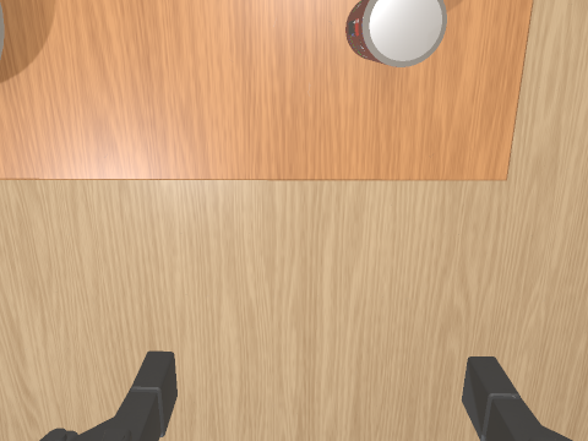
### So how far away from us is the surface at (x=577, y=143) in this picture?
51.7 inches

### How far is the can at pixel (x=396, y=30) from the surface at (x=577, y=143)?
46.9 inches

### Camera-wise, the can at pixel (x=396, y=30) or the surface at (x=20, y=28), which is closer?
the can at pixel (x=396, y=30)

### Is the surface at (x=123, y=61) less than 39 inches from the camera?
yes

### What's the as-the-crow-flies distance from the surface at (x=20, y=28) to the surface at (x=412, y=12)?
13.7 inches

